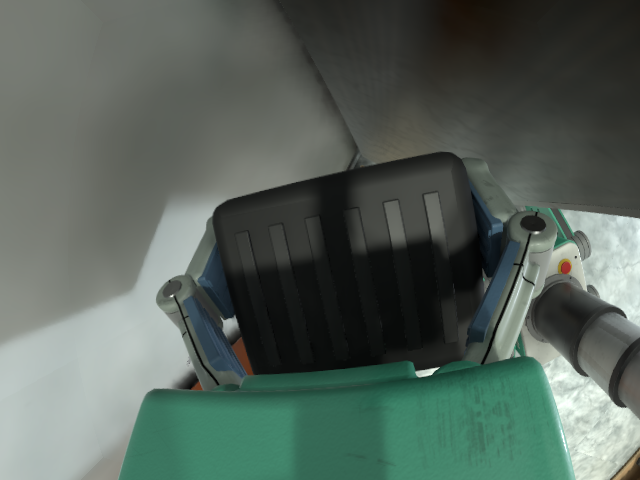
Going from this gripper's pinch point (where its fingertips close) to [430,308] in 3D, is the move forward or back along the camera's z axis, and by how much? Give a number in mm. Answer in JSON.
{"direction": "back", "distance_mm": 32}

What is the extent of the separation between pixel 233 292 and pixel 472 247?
80 millimetres

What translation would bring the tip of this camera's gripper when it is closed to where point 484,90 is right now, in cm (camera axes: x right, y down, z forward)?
(9.7, -8.6, 4.9)

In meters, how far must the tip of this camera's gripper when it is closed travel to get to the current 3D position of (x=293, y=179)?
0.427

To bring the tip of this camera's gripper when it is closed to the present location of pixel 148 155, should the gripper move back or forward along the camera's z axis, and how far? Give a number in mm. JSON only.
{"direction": "forward", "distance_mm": 59}

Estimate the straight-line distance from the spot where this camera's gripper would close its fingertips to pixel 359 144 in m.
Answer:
0.739

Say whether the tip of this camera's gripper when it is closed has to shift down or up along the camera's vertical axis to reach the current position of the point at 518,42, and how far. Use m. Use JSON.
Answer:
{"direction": "up", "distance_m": 0.078}

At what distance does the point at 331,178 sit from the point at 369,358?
59 mm

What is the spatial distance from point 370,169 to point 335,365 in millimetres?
65

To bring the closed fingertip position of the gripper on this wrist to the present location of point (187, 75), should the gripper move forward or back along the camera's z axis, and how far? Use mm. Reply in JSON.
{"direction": "forward", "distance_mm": 51}

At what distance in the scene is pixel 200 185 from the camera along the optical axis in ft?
0.885

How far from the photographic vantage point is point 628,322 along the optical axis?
15.42 inches

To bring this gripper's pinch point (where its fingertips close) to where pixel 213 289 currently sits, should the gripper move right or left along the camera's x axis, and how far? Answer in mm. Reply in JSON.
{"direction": "left", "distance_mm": 46}

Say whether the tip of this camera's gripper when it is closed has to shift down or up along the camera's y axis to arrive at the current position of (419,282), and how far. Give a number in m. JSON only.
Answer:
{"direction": "down", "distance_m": 0.024}

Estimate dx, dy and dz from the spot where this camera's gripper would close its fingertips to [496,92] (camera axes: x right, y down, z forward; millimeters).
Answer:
(102, -82, 41)

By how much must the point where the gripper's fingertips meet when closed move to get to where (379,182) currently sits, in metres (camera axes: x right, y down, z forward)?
(0.008, -0.005, -0.033)

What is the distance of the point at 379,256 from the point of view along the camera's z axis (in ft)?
0.313

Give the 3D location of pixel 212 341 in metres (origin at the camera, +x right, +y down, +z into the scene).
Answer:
(-0.028, 0.026, 0.077)

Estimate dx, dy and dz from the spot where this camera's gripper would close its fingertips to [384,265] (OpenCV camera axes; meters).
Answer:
(0.009, 0.019, -0.031)

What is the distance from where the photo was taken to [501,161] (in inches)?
11.63
